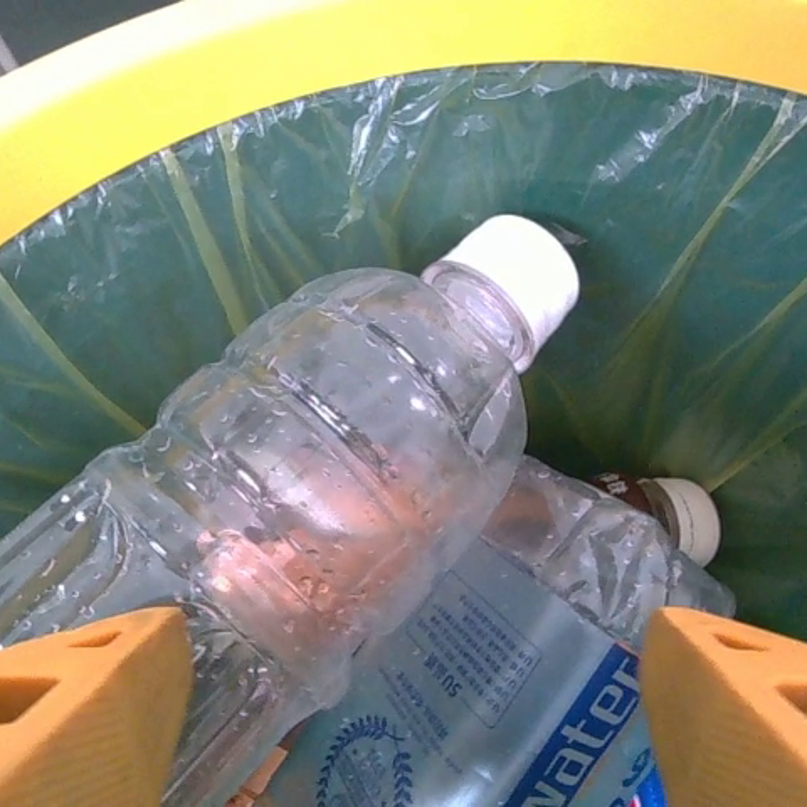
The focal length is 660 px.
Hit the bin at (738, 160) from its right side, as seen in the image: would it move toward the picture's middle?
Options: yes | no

yes

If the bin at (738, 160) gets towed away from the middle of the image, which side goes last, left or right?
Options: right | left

left

